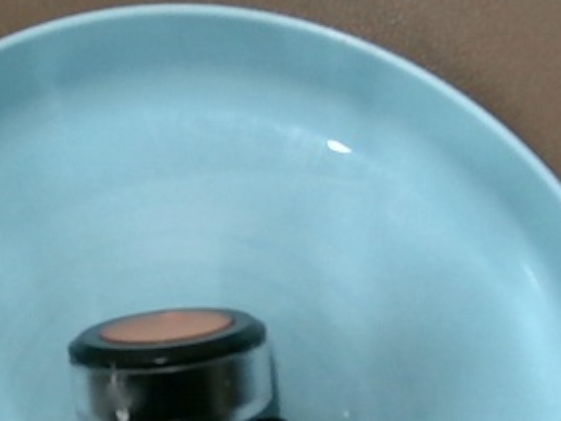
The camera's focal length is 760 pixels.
the orange switch @ 177,406 camera distance = 5 inches
Distance (the surface at 2,8, the orange switch @ 177,406) = 4 inches
distance from camera to the surface at 87,8 = 6 inches
Euclidean the surface at 277,51–the surface at 546,386 = 3 inches
depth of the surface at 277,51 = 6 inches
measured depth of the surface at 155,257 = 6 inches
the surface at 546,386 depth from viewpoint = 6 inches
